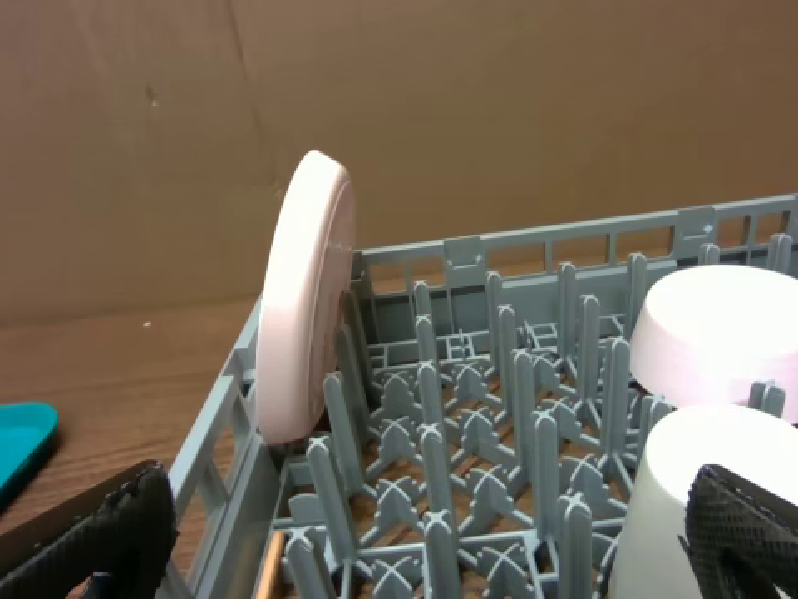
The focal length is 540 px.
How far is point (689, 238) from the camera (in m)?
0.43
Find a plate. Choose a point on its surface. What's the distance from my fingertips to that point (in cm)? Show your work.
Where the fingertips would meet: at (426, 495), depth ≈ 9.5 cm
Plate: at (306, 290), depth ≈ 26.2 cm
Ahead = object depth − fingertip depth = 26.2 − 9.5 = 16.7 cm
Right of the fingertips ≈ -5.8 cm
Down from the fingertips ≈ -3.8 cm
Total distance = √(ahead² + right² + down²) = √(16.7² + (-5.8)² + (-3.8)²) = 18.1 cm
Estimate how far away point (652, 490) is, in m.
0.18
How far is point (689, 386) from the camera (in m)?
0.30
